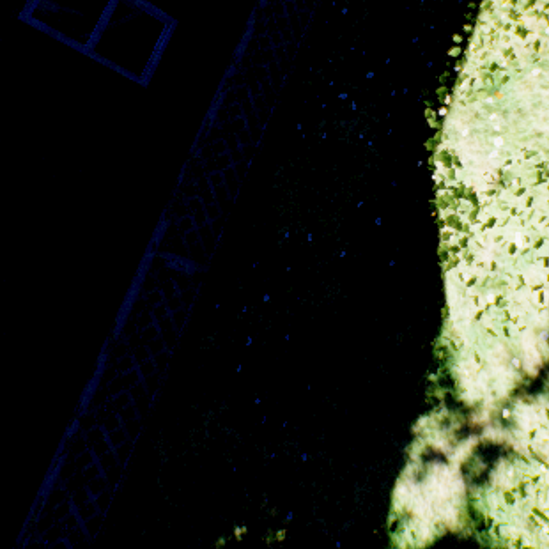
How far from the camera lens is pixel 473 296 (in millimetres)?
4441

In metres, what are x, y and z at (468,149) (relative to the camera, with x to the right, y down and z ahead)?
(1.77, -1.14, 4.89)

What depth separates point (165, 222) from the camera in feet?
26.4

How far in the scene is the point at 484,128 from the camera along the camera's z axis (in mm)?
4802

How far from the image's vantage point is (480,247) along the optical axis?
446 centimetres

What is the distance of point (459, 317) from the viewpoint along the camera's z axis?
4977 millimetres

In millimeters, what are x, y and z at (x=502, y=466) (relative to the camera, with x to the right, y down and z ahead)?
(1752, 1445, 4417)

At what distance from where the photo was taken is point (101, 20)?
7162 millimetres

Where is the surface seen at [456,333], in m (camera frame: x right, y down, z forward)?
(1.63, 0.52, 5.05)

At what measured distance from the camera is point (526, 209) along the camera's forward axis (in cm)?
424

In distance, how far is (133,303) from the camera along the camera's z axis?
8246 mm

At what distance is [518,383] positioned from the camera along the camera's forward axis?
446cm
